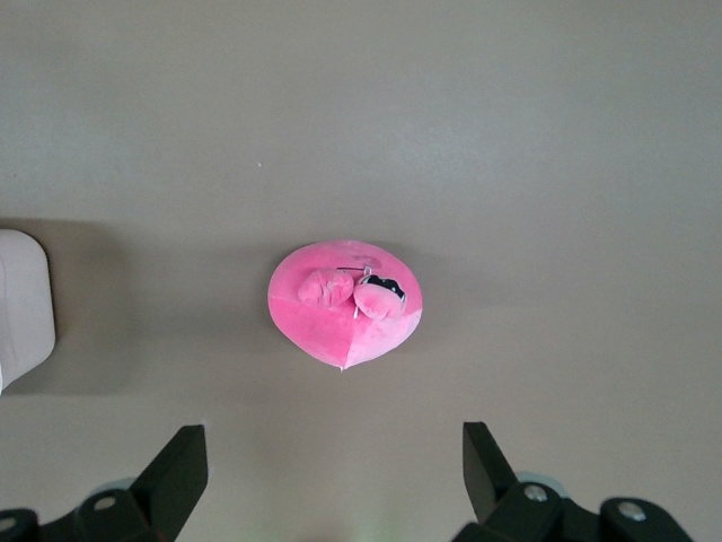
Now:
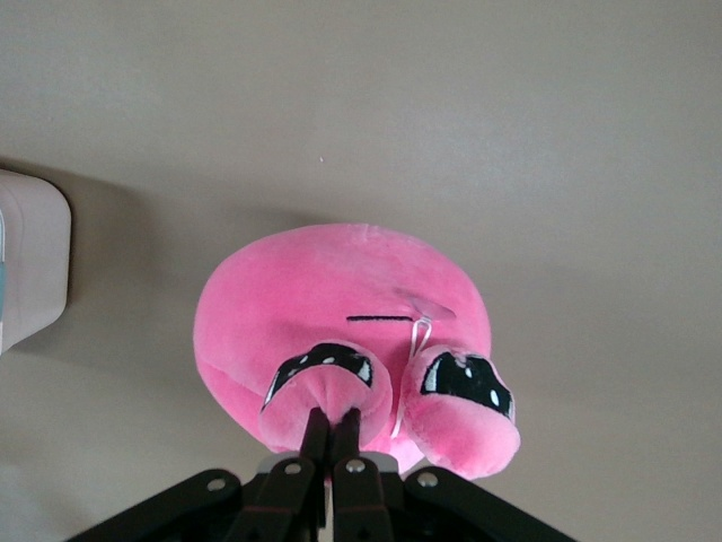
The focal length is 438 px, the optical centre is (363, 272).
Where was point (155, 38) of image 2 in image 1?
[94, 88]
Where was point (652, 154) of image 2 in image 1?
[541, 105]
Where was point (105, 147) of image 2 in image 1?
[67, 191]
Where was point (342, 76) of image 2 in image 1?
[263, 89]
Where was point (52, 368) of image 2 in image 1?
[53, 404]
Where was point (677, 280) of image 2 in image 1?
[589, 209]
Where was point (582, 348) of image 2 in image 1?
[524, 286]
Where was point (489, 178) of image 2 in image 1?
[408, 153]
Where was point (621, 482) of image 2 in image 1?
[587, 401]
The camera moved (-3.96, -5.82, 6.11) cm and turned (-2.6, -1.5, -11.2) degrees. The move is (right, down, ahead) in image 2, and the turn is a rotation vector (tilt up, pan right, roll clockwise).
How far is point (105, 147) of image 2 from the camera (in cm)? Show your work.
Match in image 1: (67, 191)
Lens distortion: small
Corrected for the turn = (67, 191) rotated by (2.6, 1.5, 11.2) degrees = (103, 117)
Parallax in y = 117 - 147 = -30 px
Pixels from centre = 117 - 272 = -155 px
Depth = (focal length * move down - pixels from centre * move ahead) / parallax = (438 * (-5.82) - (-155) * 6.11) / (-30) = (-2549.16 - (-947.05)) / (-30) = -1602.11 / (-30) = 53.4 cm
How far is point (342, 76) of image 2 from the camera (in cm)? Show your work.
Match in image 1: (263, 89)
Lens distortion: small
Corrected for the turn = (263, 89) rotated by (2.6, 1.5, 11.2) degrees = (313, 51)
Parallax in x = 313 - 342 = -29 px
Pixels from centre = 313 - 363 = -50 px
Depth = (focal length * move right - pixels from centre * move ahead) / parallax = (438 * (-3.96) - (-50) * 6.11) / (-29) = (-1734.48 - (-305.5)) / (-29) = -1428.98 / (-29) = 49.3 cm
